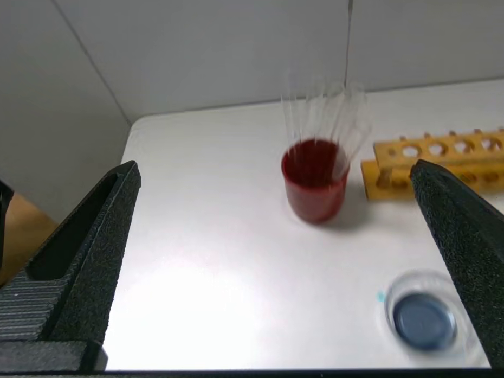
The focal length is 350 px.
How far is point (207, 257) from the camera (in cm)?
48.4
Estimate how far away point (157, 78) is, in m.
0.60
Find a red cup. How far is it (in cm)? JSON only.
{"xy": [315, 192], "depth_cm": 41.0}
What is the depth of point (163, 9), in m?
0.50
